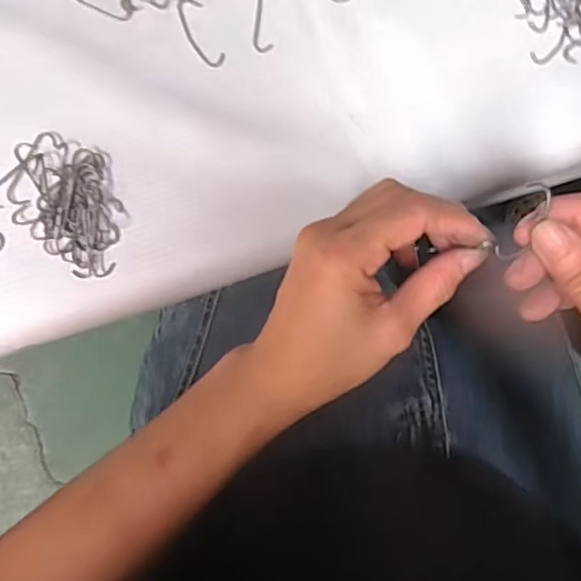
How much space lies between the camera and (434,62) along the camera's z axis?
12.86 inches

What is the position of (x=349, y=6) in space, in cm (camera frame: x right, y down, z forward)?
(3.4, -16.3, 32.7)

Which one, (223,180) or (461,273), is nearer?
(461,273)

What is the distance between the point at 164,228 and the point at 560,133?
232 millimetres

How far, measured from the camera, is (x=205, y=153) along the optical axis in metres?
0.334

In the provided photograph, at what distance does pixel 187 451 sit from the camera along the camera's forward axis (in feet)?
0.896

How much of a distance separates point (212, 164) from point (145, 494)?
169 mm

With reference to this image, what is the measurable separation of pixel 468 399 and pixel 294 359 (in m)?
0.180

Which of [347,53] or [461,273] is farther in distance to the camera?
[347,53]

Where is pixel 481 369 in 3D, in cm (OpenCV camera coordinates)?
(13.9, 5.7, 42.6)

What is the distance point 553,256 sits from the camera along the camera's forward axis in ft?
0.732

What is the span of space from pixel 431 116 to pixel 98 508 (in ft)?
0.845

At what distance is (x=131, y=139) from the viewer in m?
0.336

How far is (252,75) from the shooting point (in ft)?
1.086

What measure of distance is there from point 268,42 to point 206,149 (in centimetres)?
7.0

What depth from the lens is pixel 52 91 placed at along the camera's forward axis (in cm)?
33.2

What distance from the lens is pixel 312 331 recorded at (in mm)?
258

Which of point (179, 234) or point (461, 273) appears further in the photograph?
point (179, 234)

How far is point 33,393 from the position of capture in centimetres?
114.0

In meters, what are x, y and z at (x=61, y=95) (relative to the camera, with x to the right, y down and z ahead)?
(-0.124, -0.107, 0.332)

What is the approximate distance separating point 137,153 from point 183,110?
35mm
